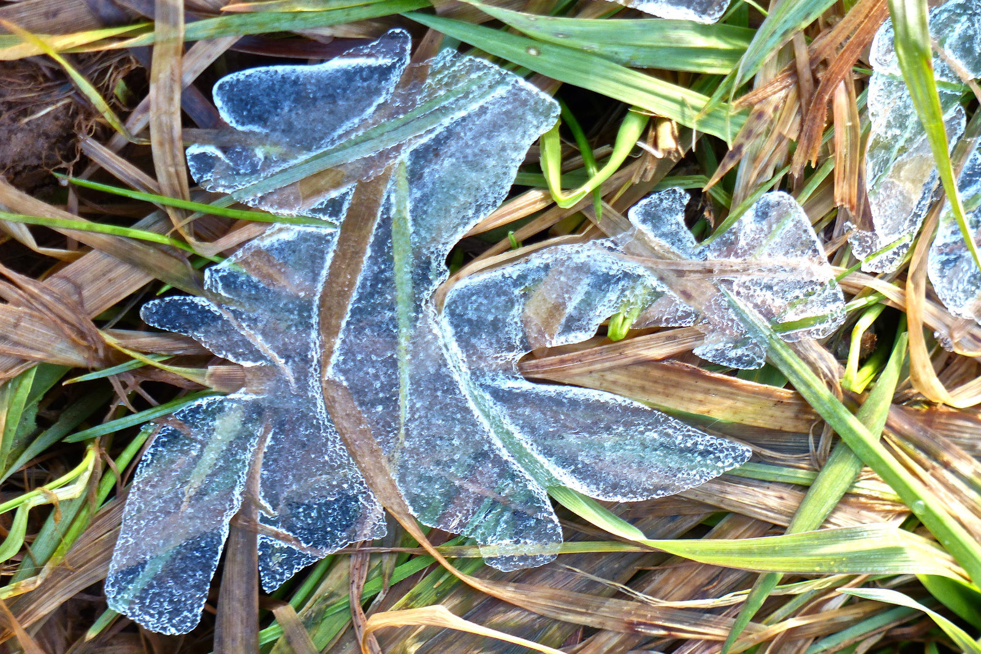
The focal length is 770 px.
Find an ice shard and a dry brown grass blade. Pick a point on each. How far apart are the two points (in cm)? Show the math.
Ice shard: pixel (385, 339), depth ≈ 13.8 cm
Dry brown grass blade: pixel (699, 394), depth ≈ 14.1 cm
Offset in the image plane ≈ 5.8 cm
Depth offset = 14.1 − 13.8 = 0.3 cm
Total distance = √(offset in the image plane² + depth offset²) = √(5.8² + 0.3²) = 5.8 cm
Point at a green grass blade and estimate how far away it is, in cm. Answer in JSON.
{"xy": [784, 549], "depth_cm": 13.8}
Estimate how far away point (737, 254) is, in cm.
14.0
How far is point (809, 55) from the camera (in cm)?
13.4
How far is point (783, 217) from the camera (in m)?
0.140
